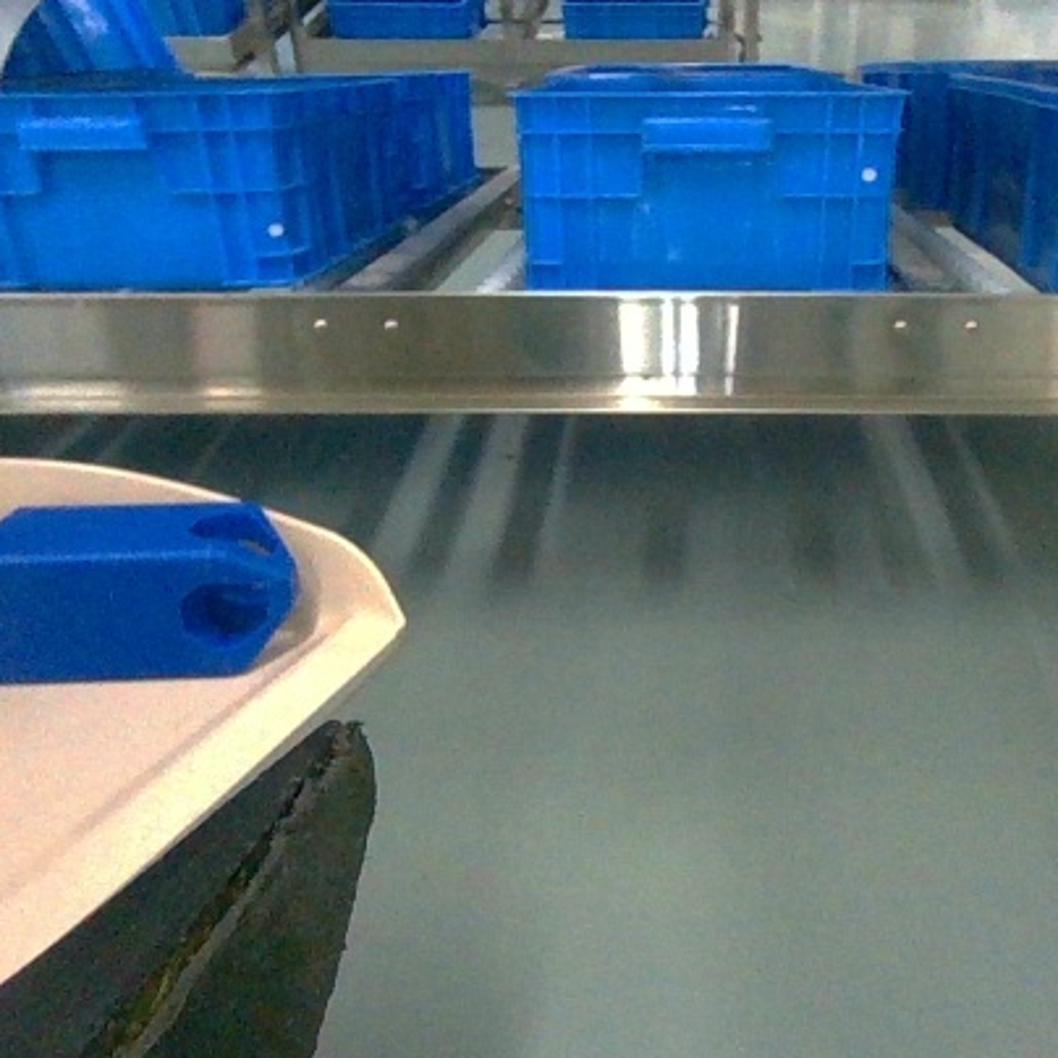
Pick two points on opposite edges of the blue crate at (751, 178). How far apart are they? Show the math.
Real span ≈ 29.2 cm
Edges: (525, 178), (891, 178)
Span in the image = 891 − 525 = 366 px
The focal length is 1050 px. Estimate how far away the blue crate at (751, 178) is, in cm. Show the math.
Depth = focal length × real span ÷ span in the image = 1050 × 29.2 ÷ 366 = 83.8 cm
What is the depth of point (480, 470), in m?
1.152
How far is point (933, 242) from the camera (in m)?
1.110
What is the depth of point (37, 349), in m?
0.827
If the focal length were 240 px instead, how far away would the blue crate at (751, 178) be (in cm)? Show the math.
Depth = focal length × real span ÷ span in the image = 240 × 29.2 ÷ 366 = 19.1 cm
